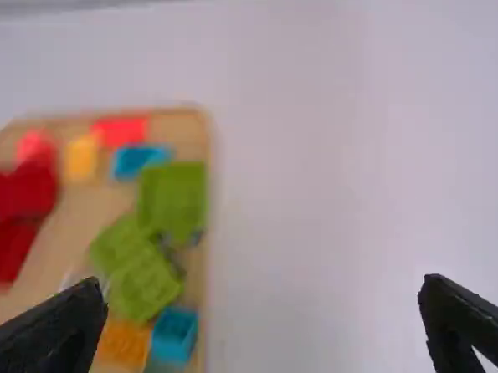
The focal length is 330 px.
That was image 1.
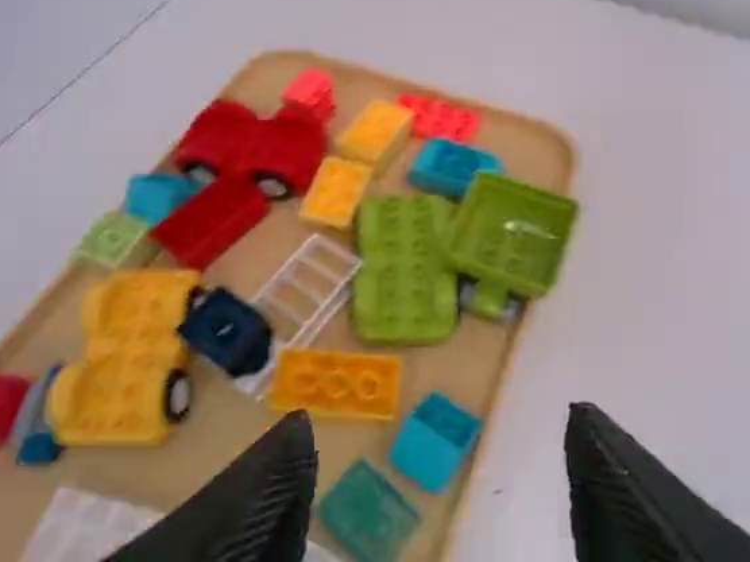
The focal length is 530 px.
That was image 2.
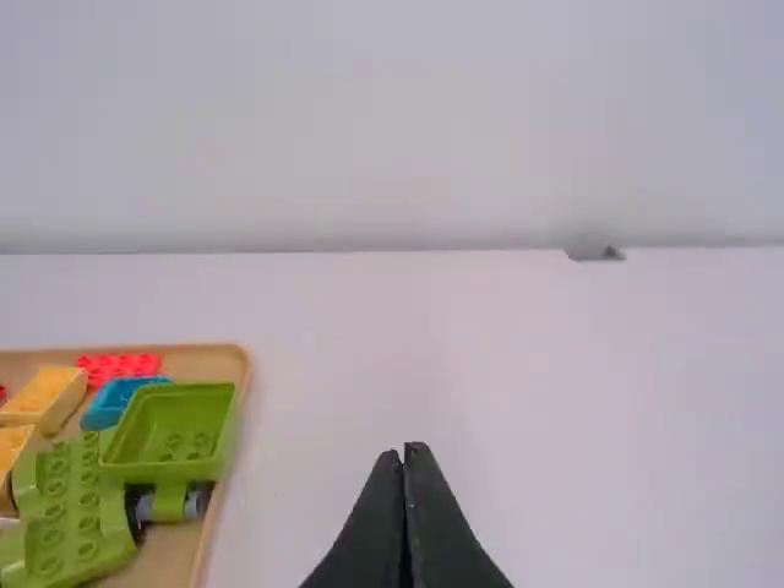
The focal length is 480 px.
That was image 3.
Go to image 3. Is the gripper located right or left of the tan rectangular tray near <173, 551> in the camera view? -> right
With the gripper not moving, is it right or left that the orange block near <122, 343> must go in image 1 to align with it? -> right
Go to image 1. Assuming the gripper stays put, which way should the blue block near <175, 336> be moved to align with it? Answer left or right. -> right
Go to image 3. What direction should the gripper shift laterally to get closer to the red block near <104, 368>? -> left
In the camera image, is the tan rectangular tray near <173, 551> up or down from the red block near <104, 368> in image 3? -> down
